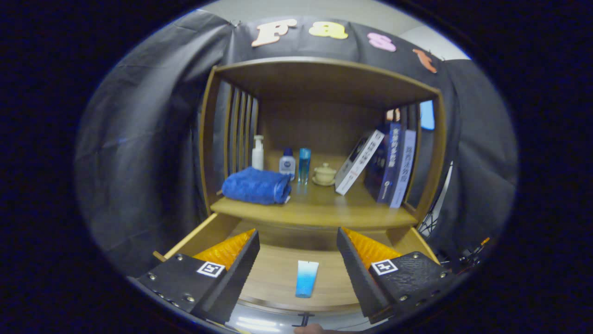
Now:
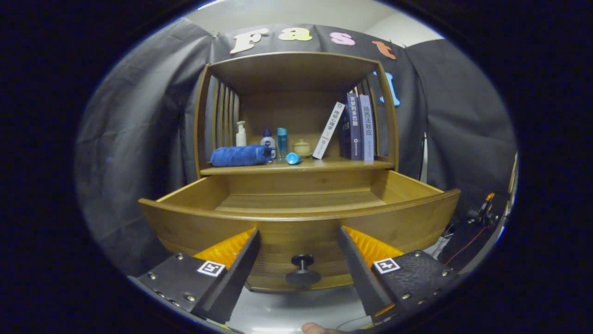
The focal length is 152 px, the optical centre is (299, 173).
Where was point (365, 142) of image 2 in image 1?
[397, 188]
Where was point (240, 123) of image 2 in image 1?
[257, 138]
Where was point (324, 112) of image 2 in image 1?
[356, 131]
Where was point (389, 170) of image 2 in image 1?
[411, 227]
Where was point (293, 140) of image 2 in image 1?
[316, 162]
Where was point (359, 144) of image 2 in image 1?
[390, 187]
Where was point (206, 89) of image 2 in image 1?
[213, 103]
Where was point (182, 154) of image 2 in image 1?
[193, 158]
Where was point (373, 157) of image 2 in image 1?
[400, 204]
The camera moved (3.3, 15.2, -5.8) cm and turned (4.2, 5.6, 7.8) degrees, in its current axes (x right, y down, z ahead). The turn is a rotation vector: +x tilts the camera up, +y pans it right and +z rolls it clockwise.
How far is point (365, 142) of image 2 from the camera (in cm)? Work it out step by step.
Match in image 1: (397, 188)
Lens distortion: too large to triangulate
Estimated depth ≈ 43.4 cm
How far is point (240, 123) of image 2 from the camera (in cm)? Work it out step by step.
Match in image 1: (257, 138)
Lens distortion: too large to triangulate
Estimated depth ≈ 54.8 cm
